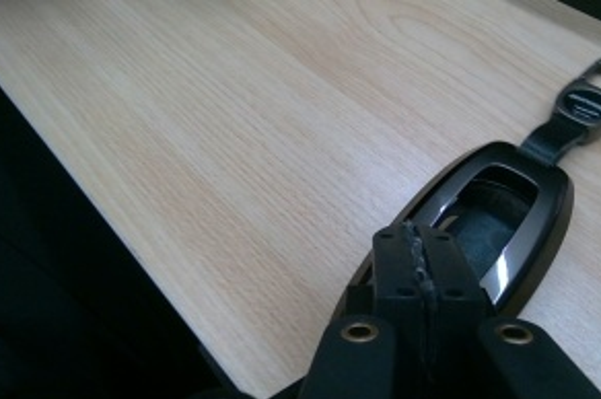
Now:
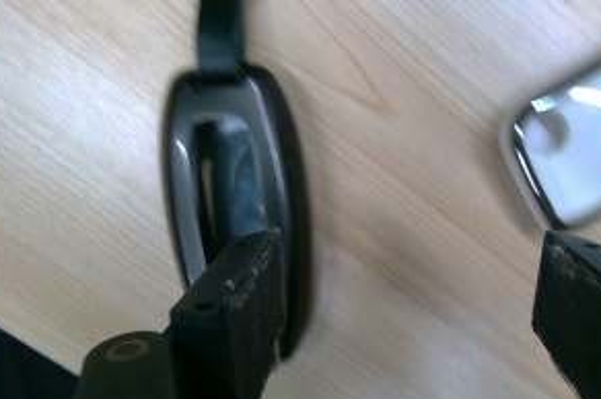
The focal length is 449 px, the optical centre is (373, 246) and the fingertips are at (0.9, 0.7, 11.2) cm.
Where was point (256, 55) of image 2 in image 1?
[569, 168]
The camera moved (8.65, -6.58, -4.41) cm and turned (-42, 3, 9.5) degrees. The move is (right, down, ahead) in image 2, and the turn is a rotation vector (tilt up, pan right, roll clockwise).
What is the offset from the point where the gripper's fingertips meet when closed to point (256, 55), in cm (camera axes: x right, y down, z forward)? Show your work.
In image 1: (569, 168)
Lens distortion: small
Corrected for the turn = (569, 168) rotated by (42, -3, -9.5) degrees = (591, -377)
Disparity in y = -377 - 55 = -432 px
Pixels from centre = -377 - 246 = -623 px
Depth = (focal length * move down - pixels from centre * move ahead) / disparity = (449 * (-6.58) - (-623) * (-4.41)) / (-432) = (-2954.42 - 2747.43) / (-432) = -5701.85 / (-432) = 13.2 cm
Right of the camera = (x - centre x) * depth / focal length = (256 - 373) * 13.2 / 449 = -3.4 cm
Down from the camera = (y - centre y) * depth / focal length = (55 - 246) * 13.2 / 449 = -5.6 cm
Offset = (right, down, depth) - fingertips = (-3.4, -5.6, 13.2) - (0.9, 0.7, 11.2) = (-4.3, -6.3, 2.0) cm
Between the fingers? no
